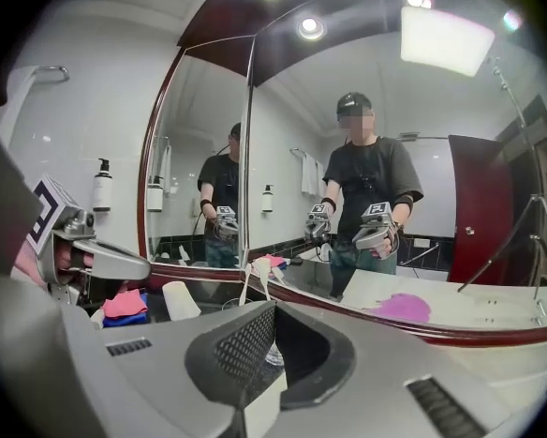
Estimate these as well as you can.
Is the gap between the camera and pixel [183, 241] smaller than 200 centimetres? Format: JSON -> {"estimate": true}
Is the gap between the camera and pixel [213, 277] smaller than 30 centimetres? Format: JSON -> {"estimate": false}
Is the gap between the camera and pixel [199, 236] smaller than 90 centimetres? Format: JSON -> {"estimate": false}
